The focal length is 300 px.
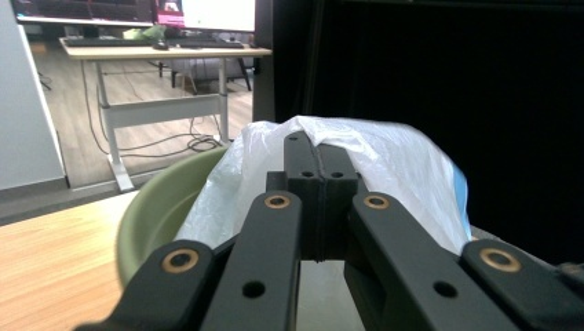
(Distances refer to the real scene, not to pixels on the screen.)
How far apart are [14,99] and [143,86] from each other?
232.4cm

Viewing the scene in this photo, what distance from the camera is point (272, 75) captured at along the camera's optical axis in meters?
1.858

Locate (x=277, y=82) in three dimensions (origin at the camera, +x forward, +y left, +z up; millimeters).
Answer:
(1830, 87, 510)

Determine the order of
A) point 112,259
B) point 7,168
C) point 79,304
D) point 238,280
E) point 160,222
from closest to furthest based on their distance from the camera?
point 238,280
point 160,222
point 79,304
point 112,259
point 7,168

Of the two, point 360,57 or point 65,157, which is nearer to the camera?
point 360,57

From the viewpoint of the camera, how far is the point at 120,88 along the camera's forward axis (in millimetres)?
3363

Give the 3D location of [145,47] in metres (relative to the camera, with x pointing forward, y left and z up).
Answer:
(1.496, 0.738, 0.593)

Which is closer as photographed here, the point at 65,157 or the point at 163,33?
the point at 163,33

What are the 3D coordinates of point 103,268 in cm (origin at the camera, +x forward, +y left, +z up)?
(39.0, 24.7, -13.5)

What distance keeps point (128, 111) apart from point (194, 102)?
0.405 metres

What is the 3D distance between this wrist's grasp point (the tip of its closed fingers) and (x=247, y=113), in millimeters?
2938

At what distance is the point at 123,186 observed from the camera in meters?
1.603

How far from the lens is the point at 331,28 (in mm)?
1509

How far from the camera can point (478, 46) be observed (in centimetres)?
105.5

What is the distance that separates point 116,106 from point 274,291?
194.9cm

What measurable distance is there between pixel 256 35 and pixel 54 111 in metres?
2.008

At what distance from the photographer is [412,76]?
1318 mm

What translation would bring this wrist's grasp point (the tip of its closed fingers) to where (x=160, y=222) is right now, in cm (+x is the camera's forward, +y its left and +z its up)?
(10.8, 10.0, -4.6)

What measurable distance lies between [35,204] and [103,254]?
57.81 inches

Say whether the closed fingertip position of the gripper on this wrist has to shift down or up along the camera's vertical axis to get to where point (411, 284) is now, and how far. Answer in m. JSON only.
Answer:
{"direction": "down", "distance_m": 0.026}

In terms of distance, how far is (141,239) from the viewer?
0.588 ft

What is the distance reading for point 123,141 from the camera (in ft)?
7.186

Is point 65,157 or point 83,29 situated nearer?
point 83,29

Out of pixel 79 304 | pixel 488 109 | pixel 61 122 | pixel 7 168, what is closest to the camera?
pixel 79 304

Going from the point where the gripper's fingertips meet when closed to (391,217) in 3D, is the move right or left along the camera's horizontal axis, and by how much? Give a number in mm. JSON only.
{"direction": "right", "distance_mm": 19}

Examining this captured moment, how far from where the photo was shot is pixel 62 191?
5.172ft
